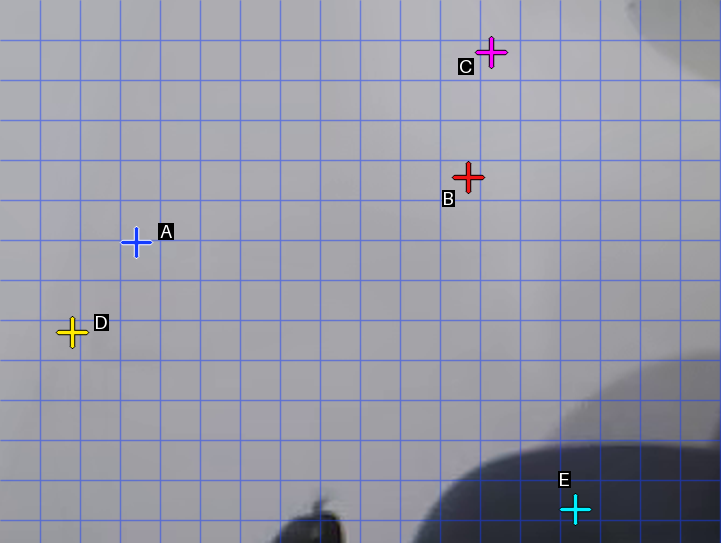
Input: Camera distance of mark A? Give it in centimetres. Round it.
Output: 22
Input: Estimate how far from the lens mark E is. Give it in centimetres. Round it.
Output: 9
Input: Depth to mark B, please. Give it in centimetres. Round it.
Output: 23
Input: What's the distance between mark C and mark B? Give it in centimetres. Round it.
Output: 5
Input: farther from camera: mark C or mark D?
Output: mark C
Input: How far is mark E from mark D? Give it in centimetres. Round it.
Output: 14
